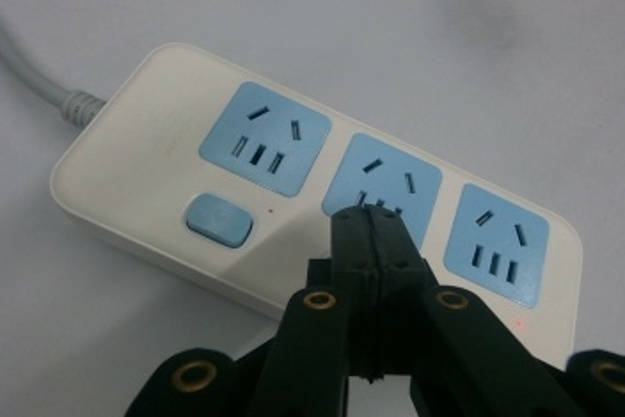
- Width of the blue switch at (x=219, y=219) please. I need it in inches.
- 0.5 in.
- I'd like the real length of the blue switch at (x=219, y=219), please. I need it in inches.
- 0.8 in.
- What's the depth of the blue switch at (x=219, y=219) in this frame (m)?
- 0.113 m.
